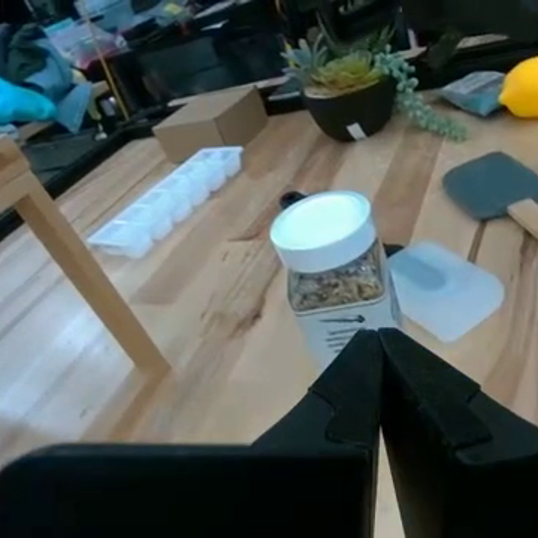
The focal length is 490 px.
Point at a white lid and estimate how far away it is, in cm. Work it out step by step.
Location: (323, 230)
Opposite edges: (273, 242), (372, 221)
Apparent size = √((372 − 273)² + (242 − 221)²) = 101 px
Real size ≈ 4.3 cm
Distance = focal length × real size ÷ apparent size = 490 × 4.3 ÷ 101 = 20.9 cm
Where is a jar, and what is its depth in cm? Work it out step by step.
Location: (342, 299)
Opposite edges: (287, 290), (385, 261)
Apparent size = √((385 − 287)² + (290 − 261)²) = 102 px
Real size ≈ 4.5 cm
Distance = focal length × real size ÷ apparent size = 490 × 4.5 ÷ 102 = 21.6 cm
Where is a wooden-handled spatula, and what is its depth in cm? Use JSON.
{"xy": [495, 187], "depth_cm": 36.6}
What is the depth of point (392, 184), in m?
0.429
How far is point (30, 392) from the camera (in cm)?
34.7
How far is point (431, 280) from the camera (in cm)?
30.3
